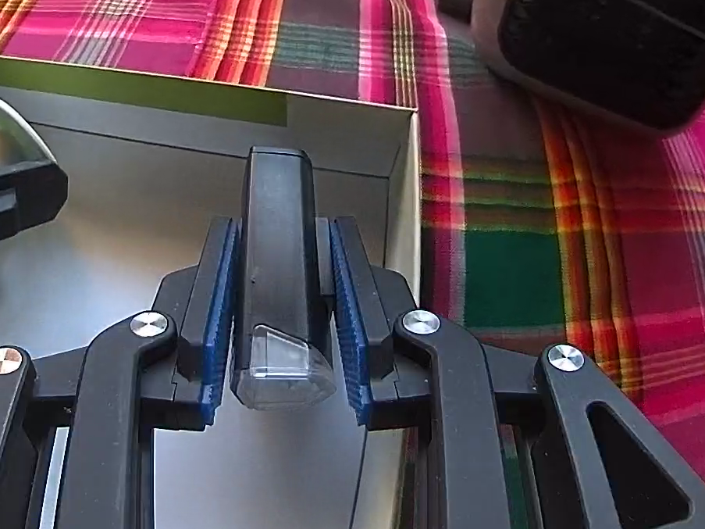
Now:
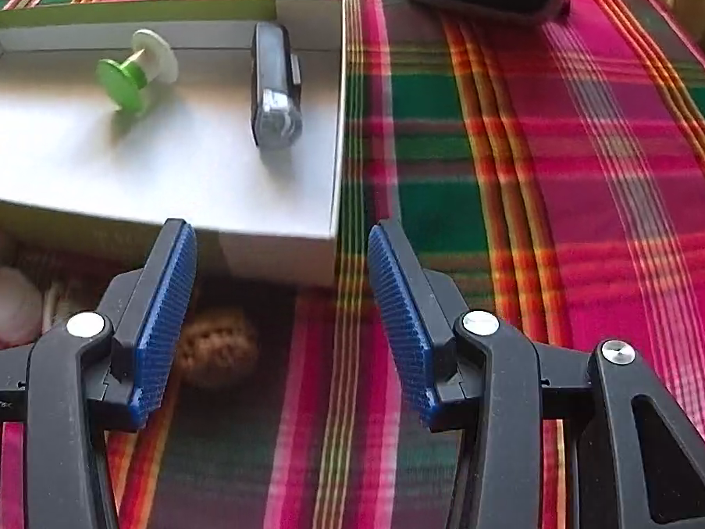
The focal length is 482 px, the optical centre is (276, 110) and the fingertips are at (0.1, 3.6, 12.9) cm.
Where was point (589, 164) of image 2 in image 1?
[701, 387]
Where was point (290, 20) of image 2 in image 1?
[311, 124]
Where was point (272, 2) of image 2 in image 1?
[280, 95]
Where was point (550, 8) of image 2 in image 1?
[689, 123]
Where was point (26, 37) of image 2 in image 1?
out of view
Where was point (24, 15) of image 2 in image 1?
out of view
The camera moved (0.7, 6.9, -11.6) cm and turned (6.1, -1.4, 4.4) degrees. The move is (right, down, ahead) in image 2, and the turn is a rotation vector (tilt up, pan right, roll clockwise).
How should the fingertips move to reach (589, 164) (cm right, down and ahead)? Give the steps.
Same point in image 1: (701, 387)
Lens distortion: too large to triangulate
Depth ≈ 19.9 cm
Right of the camera ≈ 15.3 cm
Down from the camera ≈ 2.6 cm
From the fingertips = (right, down, depth) − fingertips = (15.3, 2.6, 19.9) − (0.1, 3.6, 12.9) = (15.2, -1.0, 7.0) cm
Between the fingers? no
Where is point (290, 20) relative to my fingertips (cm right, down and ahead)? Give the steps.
Same point in image 1: (311, 124)
Lens distortion: small
Without the rotation = (311, 124) rotated by (-6.1, 1.4, -4.4) degrees = (326, 173)
Disparity in y = 173 − 20 = 153 px
Pixels from centre = 173 − 110 = 63 px
Depth = (focal length × move down − pixels from centre × move ahead) ÷ disparity = (482 × 6.9 − 63 × (-11.6)) ÷ 153 = (3325.8 − (-730.8)) ÷ 153 = 4056.6 ÷ 153 = 26.5 cm
Right of the camera = (x − centre x) × depth ÷ focal length = (290 − 276) × 26.5 ÷ 482 = 0.8 cm
Down from the camera = (y − centre y) × depth ÷ focal length = (20 − 110) × 26.5 ÷ 482 = -4.9 cm
From the fingertips = (right, down, depth) − fingertips = (0.8, -4.9, 26.5) − (0.1, 3.6, 12.9) = (0.7, -8.5, 13.6) cm
Between the fingers? no
